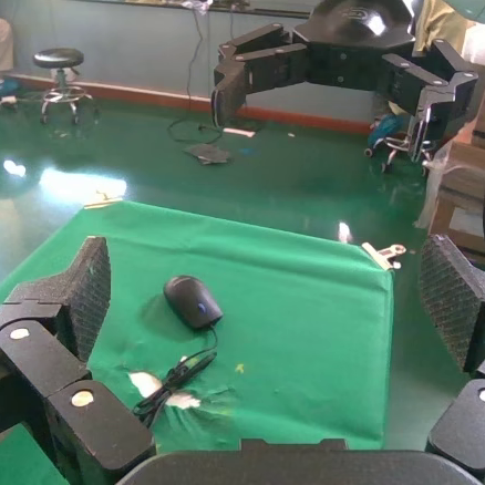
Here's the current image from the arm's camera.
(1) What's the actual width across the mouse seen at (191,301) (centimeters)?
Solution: 5.7 centimeters.
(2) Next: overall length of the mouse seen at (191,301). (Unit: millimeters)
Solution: 93 millimeters.
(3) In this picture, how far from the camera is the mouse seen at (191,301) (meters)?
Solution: 0.675 meters.
